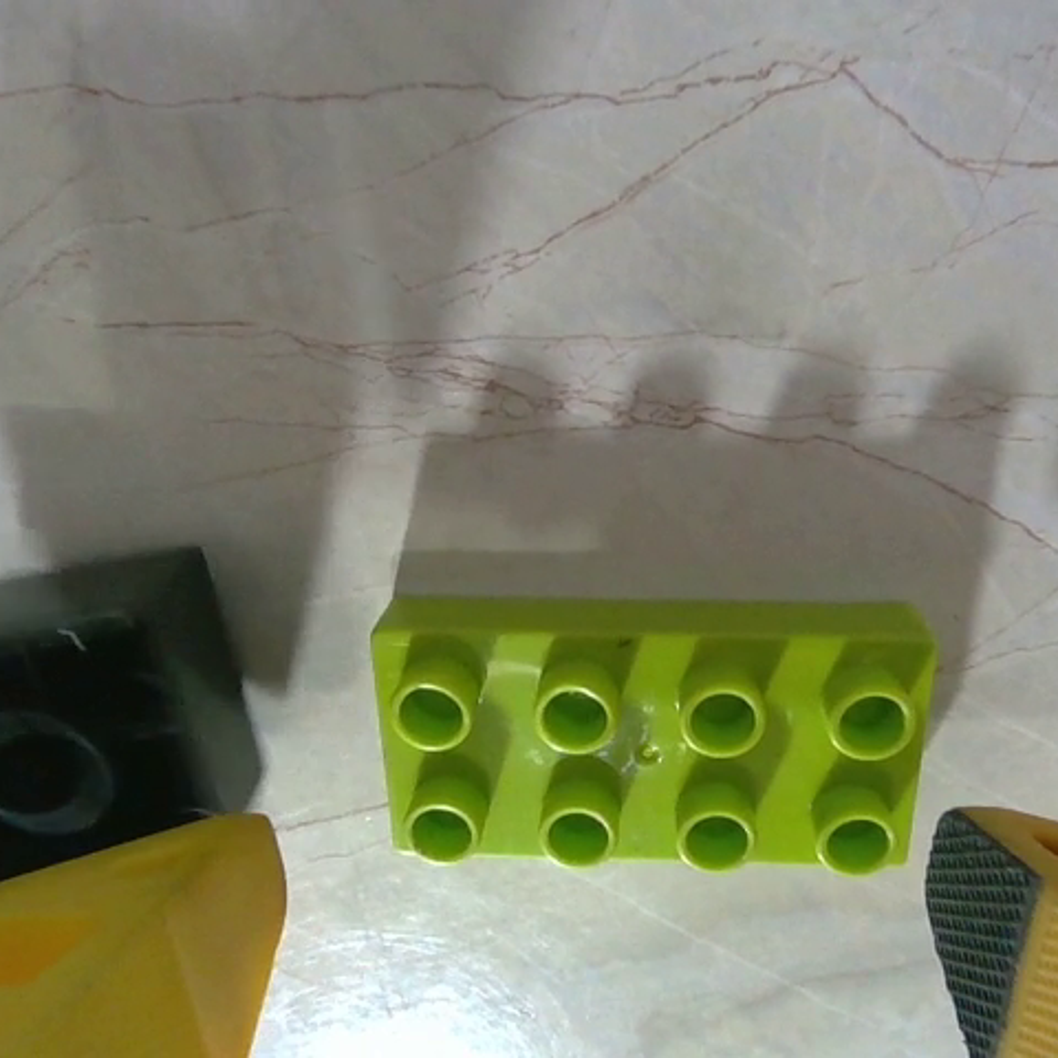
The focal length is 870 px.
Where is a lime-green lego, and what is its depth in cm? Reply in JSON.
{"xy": [583, 732], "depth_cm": 9.7}
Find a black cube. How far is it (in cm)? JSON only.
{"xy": [71, 710], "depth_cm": 8.8}
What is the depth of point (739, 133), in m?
0.087
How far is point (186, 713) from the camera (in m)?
0.092
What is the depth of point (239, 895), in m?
0.083
